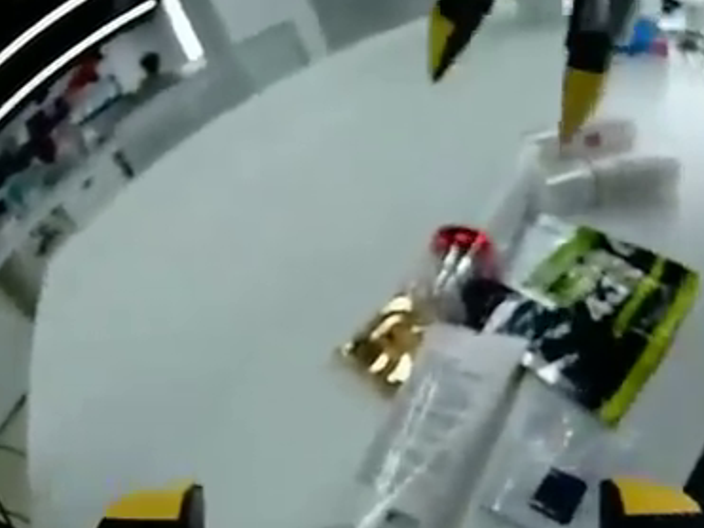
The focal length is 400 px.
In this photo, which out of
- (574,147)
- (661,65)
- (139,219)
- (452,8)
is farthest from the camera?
(139,219)

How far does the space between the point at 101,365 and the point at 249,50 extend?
1753 millimetres

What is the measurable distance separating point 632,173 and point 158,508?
33.9 cm

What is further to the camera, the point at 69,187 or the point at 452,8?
the point at 69,187

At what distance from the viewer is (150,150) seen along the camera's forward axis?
1.14m

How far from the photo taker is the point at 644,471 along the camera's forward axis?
0.433 feet

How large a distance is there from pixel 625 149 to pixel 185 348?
44.9 cm

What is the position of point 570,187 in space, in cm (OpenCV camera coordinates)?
(16.1, -6.2, 26.8)

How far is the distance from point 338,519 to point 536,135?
0.33 metres

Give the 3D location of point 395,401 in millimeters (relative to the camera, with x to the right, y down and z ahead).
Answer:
(22, 70, 196)

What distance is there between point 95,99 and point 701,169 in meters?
5.14

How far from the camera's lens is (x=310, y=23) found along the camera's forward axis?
2.55 meters

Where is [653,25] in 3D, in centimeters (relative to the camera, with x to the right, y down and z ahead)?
(49.1, -43.6, 45.4)

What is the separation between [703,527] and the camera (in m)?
0.05

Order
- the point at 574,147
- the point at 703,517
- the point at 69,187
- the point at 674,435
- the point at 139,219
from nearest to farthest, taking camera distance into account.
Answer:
the point at 703,517 → the point at 674,435 → the point at 574,147 → the point at 139,219 → the point at 69,187

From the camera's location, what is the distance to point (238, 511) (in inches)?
7.78

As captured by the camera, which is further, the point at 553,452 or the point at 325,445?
the point at 325,445

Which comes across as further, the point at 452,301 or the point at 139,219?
the point at 139,219

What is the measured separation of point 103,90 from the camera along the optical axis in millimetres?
3739

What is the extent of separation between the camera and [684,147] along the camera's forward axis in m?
0.29

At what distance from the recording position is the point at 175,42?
3.59 meters

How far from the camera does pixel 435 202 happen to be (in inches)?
13.56

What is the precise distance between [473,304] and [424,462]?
11.1cm
